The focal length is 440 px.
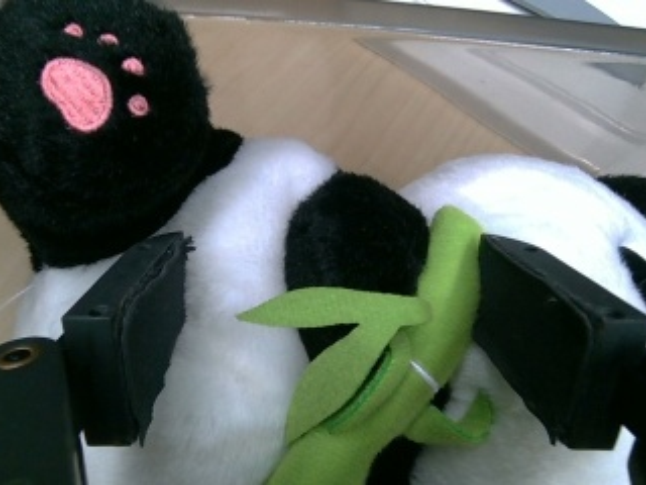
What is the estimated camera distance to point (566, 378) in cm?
7.1

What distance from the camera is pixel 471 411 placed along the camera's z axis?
9.4 cm

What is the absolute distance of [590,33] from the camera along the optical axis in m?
0.286

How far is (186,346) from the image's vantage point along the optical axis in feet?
0.300

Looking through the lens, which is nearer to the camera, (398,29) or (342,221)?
(342,221)

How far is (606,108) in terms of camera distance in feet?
0.900

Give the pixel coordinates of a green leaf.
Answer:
(346, 370)

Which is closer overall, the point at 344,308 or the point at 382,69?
the point at 344,308

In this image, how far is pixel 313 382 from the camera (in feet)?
0.329

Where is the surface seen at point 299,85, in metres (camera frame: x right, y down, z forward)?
(-0.013, -0.088, 0.246)

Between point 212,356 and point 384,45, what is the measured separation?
0.747 feet

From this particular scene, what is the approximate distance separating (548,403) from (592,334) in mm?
15

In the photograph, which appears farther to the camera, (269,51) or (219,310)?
(269,51)

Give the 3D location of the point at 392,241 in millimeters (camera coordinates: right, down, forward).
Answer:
(17, 0, 110)

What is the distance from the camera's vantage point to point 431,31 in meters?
0.267

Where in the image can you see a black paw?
(81,122)

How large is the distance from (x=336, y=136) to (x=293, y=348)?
0.158 meters

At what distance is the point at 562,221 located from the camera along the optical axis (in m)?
0.108

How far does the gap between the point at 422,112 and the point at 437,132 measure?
14 mm
